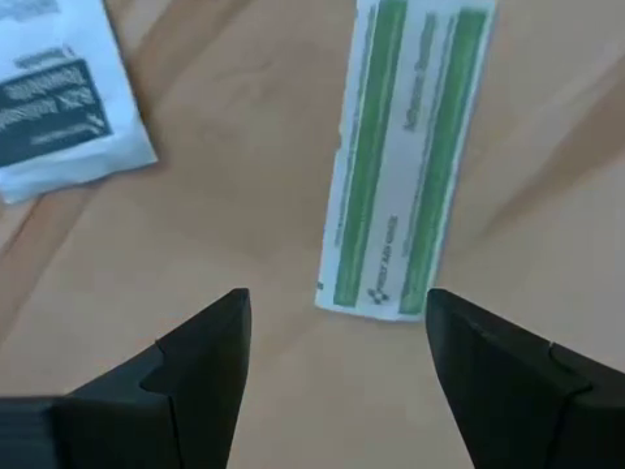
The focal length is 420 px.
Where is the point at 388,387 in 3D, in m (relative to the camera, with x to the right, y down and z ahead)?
(0.025, 0.051, 0.141)

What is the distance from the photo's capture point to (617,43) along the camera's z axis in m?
0.107

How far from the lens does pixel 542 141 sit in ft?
0.378

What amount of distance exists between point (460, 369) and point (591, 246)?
6.9 cm

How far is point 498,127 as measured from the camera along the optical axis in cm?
11.4

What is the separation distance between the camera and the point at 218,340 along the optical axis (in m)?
0.076

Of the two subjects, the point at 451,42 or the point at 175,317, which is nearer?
the point at 451,42

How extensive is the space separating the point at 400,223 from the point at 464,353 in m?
0.047

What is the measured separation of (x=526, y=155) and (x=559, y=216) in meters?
0.021

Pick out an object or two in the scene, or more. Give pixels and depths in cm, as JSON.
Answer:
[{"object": "narrow green-and-white paper strip", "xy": [406, 162], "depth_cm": 11.7}]

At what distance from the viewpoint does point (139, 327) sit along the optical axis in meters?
0.134

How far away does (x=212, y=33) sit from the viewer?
0.349ft

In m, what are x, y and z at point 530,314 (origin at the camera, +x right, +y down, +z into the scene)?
(0.068, 0.025, 0.132)

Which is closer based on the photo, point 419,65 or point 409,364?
point 419,65

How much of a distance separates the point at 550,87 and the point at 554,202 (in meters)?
0.032

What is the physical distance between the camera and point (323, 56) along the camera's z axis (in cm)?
10.8

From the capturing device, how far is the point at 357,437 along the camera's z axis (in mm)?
148

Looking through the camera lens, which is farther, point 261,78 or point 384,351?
point 384,351
